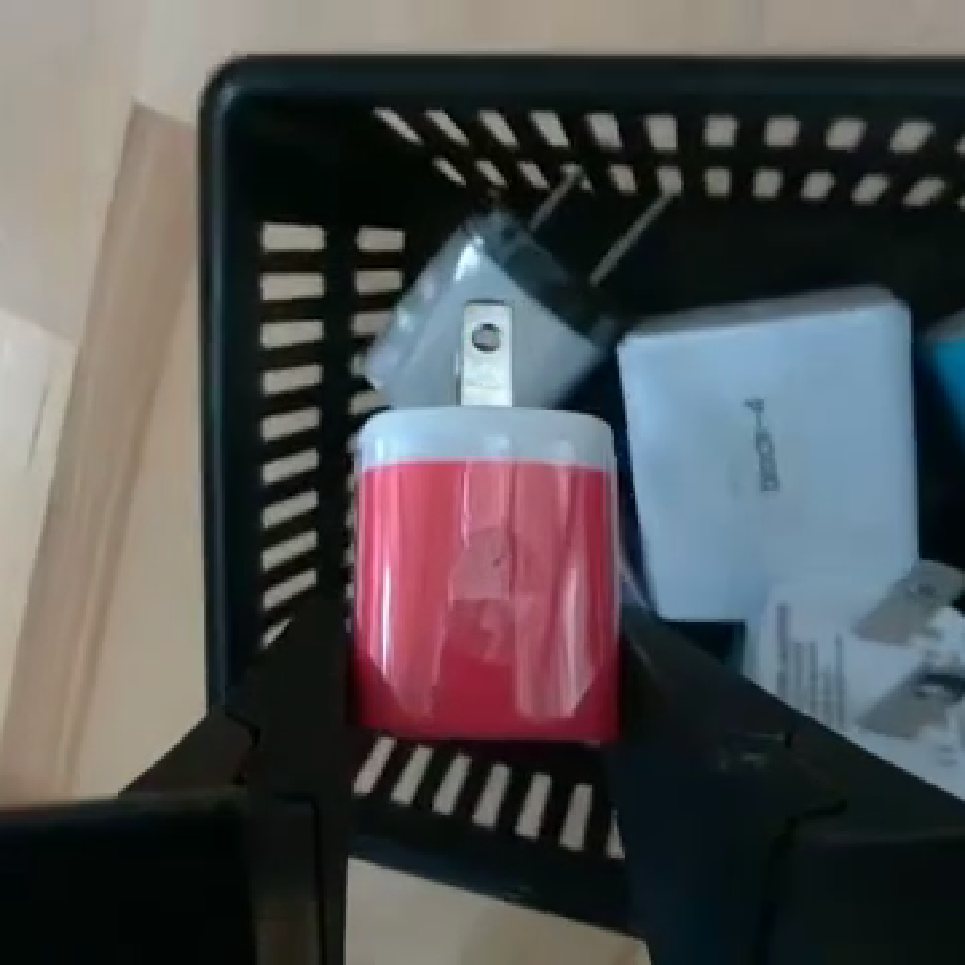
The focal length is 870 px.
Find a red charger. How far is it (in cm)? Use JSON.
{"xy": [489, 615], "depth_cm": 8.6}
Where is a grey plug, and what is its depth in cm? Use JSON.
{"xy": [424, 347], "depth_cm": 12.6}
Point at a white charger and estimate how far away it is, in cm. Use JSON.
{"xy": [767, 424], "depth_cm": 10.8}
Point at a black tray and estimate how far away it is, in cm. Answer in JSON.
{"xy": [264, 162], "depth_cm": 11.2}
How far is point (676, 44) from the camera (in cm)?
13.6
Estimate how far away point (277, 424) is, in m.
0.134
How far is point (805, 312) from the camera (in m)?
0.105
